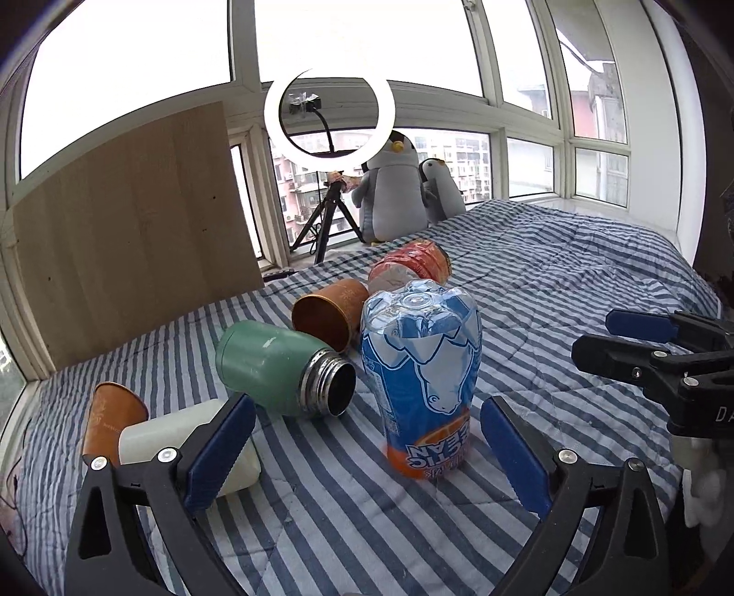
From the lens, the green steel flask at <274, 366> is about 209 mm away.
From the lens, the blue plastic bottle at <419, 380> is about 123 mm away.
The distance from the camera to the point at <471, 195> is 959 mm.
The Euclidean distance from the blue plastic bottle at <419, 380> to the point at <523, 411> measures 144 mm.
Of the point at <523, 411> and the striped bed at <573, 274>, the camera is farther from the striped bed at <573, 274>.
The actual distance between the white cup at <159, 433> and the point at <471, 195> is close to 1112 mm.
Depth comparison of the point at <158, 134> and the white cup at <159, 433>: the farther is the point at <158, 134>.
